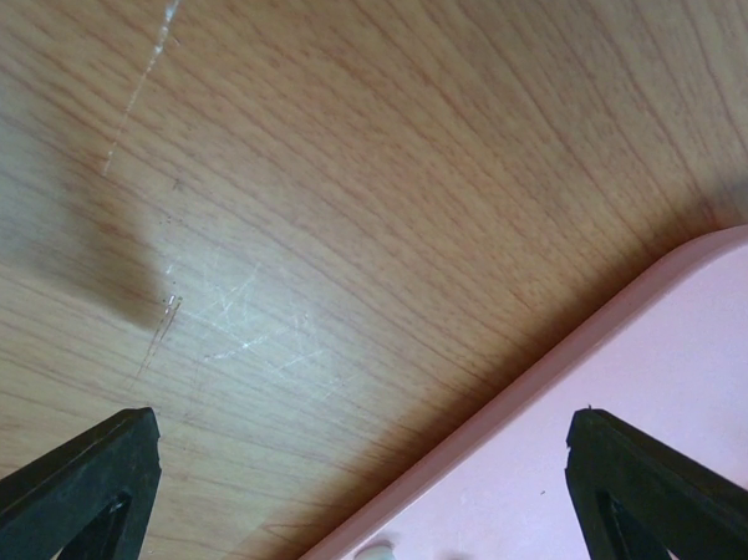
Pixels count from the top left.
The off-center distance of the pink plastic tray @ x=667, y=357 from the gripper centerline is 0.107 meters to the right.
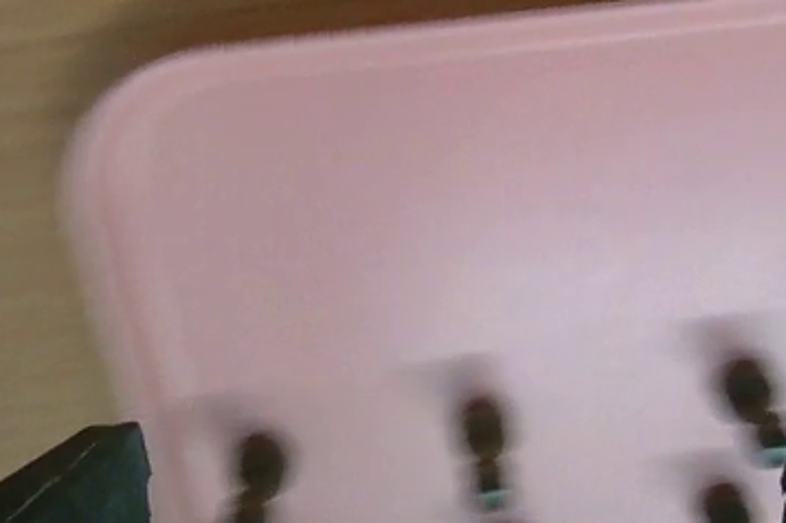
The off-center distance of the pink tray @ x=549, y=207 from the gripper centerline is 0.019 meters to the right.
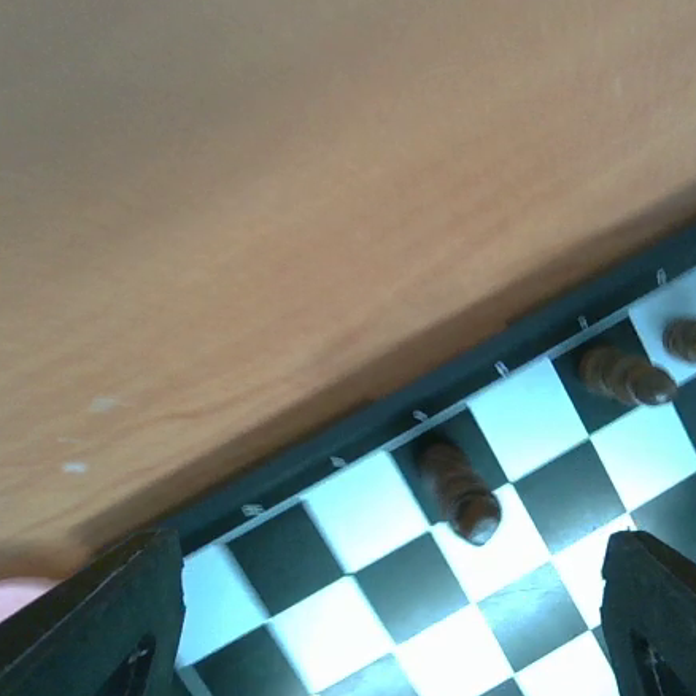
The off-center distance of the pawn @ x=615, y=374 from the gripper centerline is 0.067 meters to the right.
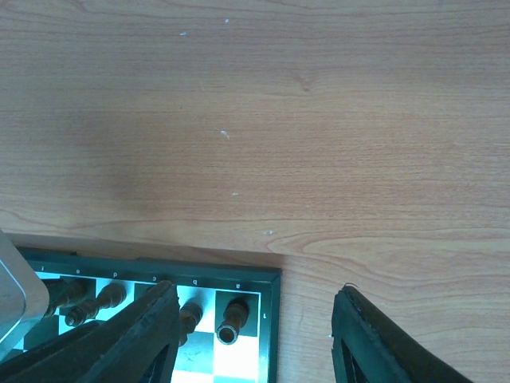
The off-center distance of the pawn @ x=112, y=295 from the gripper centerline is 0.106 meters to the left.
